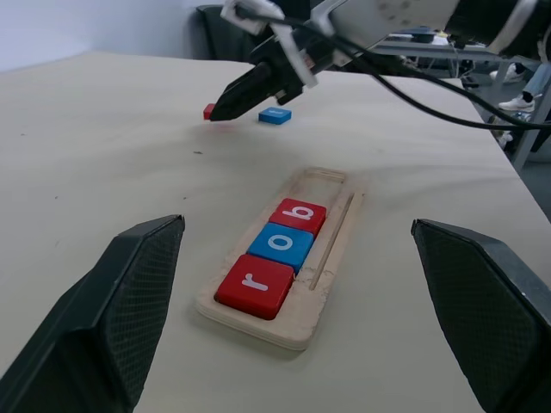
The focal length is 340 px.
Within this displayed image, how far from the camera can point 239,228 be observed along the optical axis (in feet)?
0.803

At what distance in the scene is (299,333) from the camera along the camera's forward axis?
0.534 feet

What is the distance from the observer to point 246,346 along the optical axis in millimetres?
163

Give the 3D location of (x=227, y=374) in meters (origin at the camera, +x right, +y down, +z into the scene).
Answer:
(-0.022, 0.074, 0.150)

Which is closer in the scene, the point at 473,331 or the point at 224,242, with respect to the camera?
the point at 473,331

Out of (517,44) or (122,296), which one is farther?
(517,44)

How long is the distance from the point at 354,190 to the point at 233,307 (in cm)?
15.5

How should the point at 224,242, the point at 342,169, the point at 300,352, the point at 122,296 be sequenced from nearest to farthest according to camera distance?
1. the point at 122,296
2. the point at 300,352
3. the point at 224,242
4. the point at 342,169

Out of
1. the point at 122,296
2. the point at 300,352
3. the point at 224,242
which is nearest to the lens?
the point at 122,296

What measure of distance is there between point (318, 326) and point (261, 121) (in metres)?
0.305

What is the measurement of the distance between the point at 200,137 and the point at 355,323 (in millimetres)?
280

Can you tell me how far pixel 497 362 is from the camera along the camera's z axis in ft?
0.218

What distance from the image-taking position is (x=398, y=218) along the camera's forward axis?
261mm

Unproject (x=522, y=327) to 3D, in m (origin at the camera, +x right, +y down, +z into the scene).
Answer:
(0.045, 0.021, 0.061)

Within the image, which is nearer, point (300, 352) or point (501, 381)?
point (501, 381)

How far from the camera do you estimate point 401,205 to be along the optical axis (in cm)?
27.7

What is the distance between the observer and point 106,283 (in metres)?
0.063

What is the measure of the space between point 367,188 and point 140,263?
25.2 cm

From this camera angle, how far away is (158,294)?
3.18 inches

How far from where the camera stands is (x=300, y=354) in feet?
0.527

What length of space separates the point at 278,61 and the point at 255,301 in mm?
246

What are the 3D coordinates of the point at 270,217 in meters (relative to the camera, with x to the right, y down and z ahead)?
(-0.004, 0.005, 0.229)
